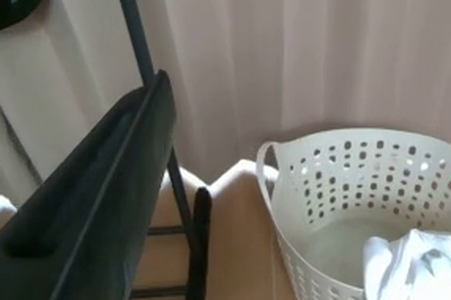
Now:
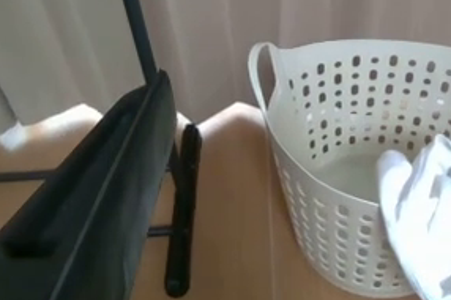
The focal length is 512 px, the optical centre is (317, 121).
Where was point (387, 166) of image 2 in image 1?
[371, 253]
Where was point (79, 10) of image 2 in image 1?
[106, 98]
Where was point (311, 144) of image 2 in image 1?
[309, 212]
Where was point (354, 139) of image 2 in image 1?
[346, 205]
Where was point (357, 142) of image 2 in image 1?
[349, 207]
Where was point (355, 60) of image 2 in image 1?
[347, 144]
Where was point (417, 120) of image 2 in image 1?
[401, 192]
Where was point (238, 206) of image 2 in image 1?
[245, 264]
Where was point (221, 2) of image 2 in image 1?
[229, 88]
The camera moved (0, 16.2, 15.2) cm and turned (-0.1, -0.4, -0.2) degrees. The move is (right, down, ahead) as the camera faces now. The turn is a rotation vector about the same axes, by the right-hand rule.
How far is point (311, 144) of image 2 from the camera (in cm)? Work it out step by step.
Same point in image 1: (309, 212)
Lens distortion: small
Without the rotation = (309, 212) rotated by (0.1, 0.4, 0.2) degrees = (312, 211)
Shift in y = 211 - 144 = 67 px
Pixels from centre = 211 - 121 = 90 px
Depth = (focal length * move down - pixels from centre * move ahead) / shift = (512 * 16.2 - 90 * 15.2) / 67 = (8294.4 - 1368) / 67 = 6926.4 / 67 = 103.4 cm
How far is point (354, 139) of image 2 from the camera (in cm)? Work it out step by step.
Same point in image 1: (346, 205)
Lens distortion: small
Without the rotation = (346, 205) rotated by (0.1, 0.4, 0.2) degrees = (349, 204)
Shift in y = 204 - 139 = 65 px
Pixels from centre = 204 - 121 = 83 px
Depth = (focal length * move down - pixels from centre * move ahead) / shift = (512 * 16.2 - 83 * 15.2) / 65 = (8294.4 - 1261.6) / 65 = 7032.8 / 65 = 108.2 cm
